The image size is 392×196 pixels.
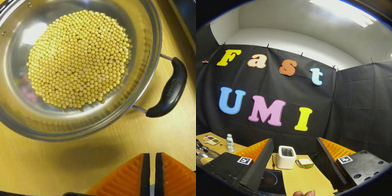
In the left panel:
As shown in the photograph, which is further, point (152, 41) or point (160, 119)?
point (160, 119)

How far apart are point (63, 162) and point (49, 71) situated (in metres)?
0.167

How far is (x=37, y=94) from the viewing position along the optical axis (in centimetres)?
26.4

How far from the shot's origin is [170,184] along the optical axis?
88 millimetres

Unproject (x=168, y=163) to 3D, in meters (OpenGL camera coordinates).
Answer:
(0.050, -0.059, -0.114)

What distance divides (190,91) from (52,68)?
0.743 ft

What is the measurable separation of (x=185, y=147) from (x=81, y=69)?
0.690 ft

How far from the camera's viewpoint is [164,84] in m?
0.245

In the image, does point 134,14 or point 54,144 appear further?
point 54,144

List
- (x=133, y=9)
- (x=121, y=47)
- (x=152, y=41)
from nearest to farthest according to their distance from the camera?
(x=152, y=41) → (x=133, y=9) → (x=121, y=47)

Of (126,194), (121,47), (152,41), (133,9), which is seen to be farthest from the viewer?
(121,47)

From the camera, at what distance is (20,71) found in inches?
10.67

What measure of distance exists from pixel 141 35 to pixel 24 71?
0.204 meters

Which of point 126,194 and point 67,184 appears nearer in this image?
point 126,194

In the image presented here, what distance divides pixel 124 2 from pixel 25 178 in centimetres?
39.3

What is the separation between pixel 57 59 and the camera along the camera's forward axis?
26.9cm

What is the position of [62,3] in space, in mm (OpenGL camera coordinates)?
(-77, 182, -256)

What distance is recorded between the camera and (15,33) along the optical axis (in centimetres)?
26.2

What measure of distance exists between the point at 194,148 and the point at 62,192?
241 mm

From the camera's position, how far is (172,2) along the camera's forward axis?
0.210 metres

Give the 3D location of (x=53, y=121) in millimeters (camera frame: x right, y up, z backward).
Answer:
(-66, -39, -238)

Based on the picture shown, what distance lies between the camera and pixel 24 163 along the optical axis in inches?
11.02

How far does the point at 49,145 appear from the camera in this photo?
272 millimetres
